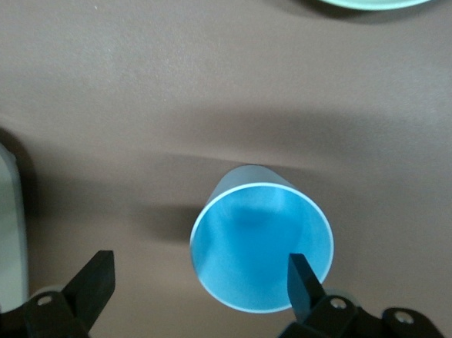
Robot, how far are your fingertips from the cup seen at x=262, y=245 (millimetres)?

70 millimetres.

